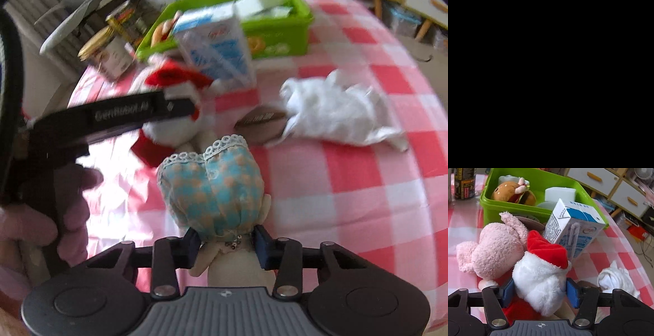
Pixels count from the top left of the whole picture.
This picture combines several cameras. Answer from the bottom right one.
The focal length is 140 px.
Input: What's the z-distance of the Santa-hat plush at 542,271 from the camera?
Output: Looks like 12.4 centimetres.
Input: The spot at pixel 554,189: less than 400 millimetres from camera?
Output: yes
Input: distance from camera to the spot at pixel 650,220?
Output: The depth is 105.0 centimetres.
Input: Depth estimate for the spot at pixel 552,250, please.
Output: I'd estimate 13.3 centimetres.
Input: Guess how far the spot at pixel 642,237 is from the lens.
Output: Roughly 123.8 centimetres from the viewpoint.
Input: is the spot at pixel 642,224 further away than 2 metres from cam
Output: no
